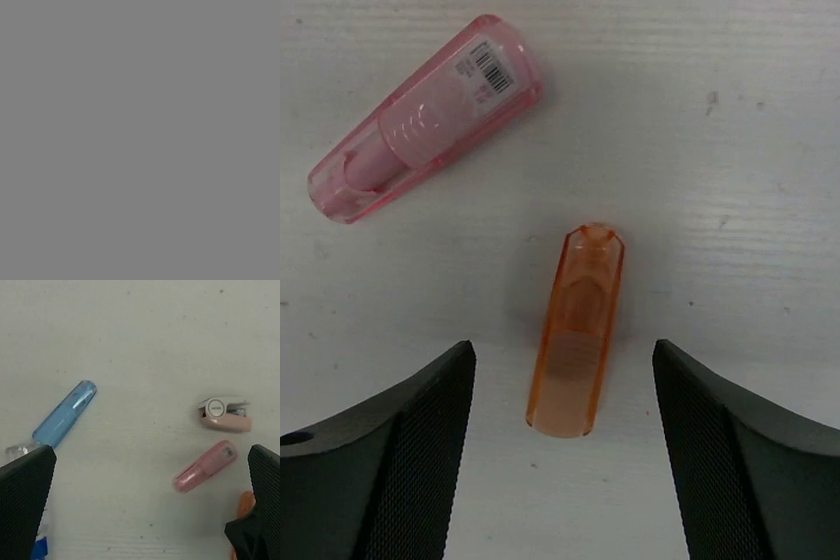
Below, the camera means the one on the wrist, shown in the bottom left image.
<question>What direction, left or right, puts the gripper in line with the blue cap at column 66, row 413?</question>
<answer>Left for the blue cap at column 66, row 413.</answer>
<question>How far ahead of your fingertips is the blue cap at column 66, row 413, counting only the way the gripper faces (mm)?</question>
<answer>145 millimeters forward.</answer>
